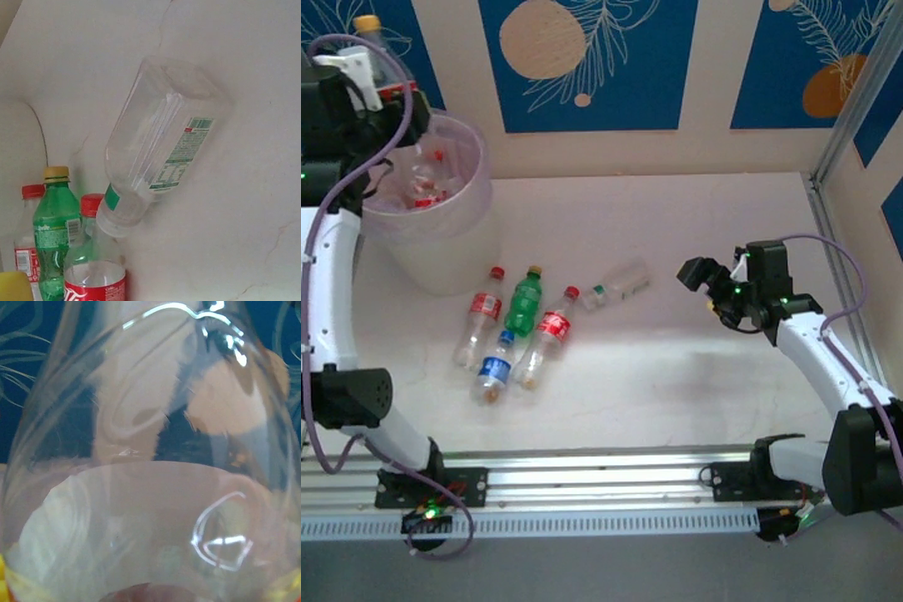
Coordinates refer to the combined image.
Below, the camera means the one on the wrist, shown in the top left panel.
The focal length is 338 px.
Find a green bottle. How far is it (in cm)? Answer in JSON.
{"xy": [55, 228], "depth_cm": 38.2}
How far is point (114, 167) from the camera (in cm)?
26.7
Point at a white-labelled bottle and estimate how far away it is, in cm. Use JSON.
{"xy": [162, 143], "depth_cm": 23.5}
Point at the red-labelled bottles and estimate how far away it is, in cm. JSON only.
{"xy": [93, 298], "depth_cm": 32.4}
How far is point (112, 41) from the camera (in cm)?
36.2
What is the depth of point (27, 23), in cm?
52.9
